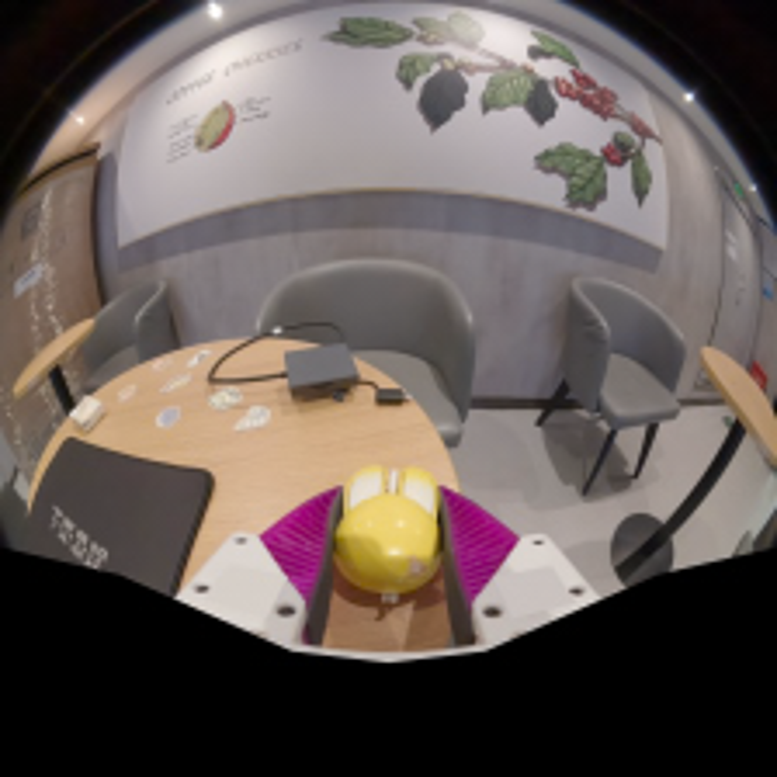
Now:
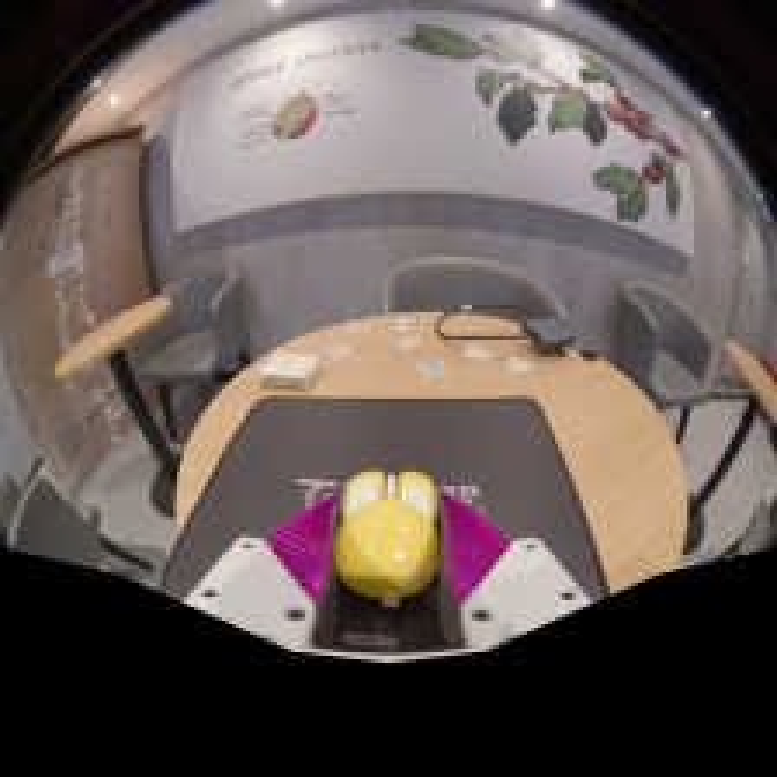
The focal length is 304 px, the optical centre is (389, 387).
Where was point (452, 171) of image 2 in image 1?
[365, 166]
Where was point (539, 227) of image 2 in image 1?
[468, 221]
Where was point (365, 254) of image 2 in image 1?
[280, 262]
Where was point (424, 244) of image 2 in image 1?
[338, 247]
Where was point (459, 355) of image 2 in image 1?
[204, 401]
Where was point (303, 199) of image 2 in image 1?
[220, 209]
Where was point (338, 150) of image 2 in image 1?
[251, 157]
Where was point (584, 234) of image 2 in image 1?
[525, 226]
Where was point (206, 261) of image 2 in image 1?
[143, 274]
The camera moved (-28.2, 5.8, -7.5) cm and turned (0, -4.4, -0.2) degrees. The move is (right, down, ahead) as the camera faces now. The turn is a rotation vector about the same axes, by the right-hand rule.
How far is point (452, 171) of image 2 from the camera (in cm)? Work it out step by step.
Match in image 1: (365, 166)
Lens distortion: too large to triangulate
Depth ≈ 101.4 cm
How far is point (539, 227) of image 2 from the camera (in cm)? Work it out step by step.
Match in image 1: (468, 221)
Lens distortion: too large to triangulate
Depth ≈ 112.0 cm
